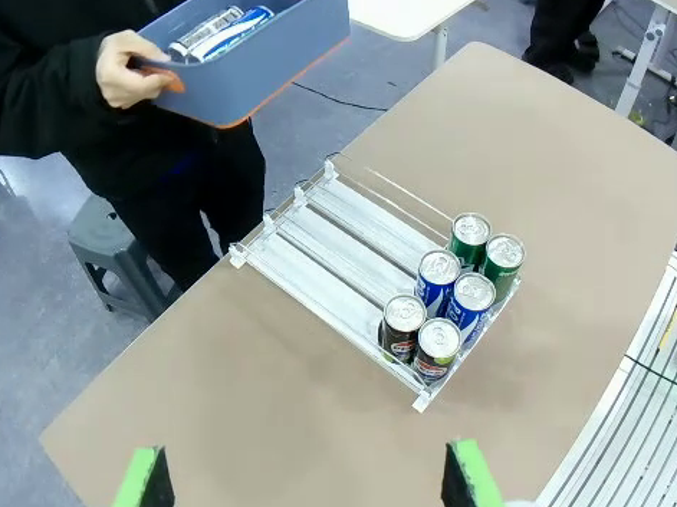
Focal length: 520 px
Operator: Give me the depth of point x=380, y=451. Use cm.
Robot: 64.7 centimetres.
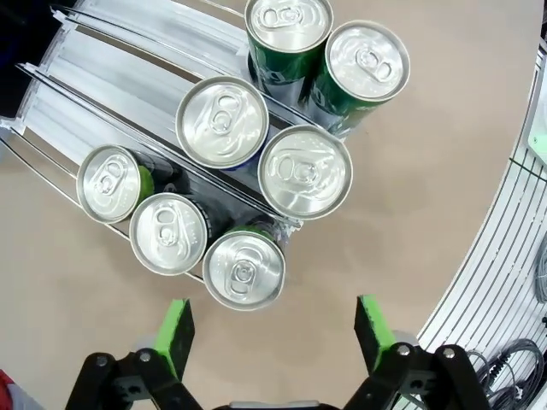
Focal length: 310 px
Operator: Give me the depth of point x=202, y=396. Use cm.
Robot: 33.1 centimetres.
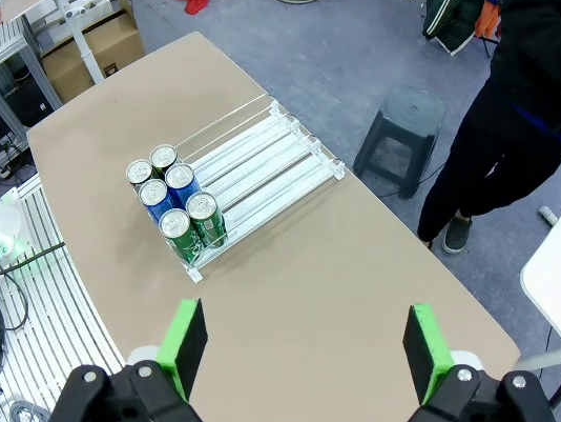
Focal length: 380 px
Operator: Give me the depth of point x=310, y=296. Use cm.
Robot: 67.8 centimetres.
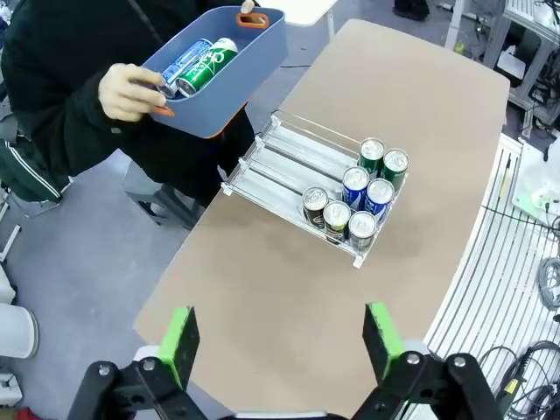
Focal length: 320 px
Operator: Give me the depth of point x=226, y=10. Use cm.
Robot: 55.3 centimetres.
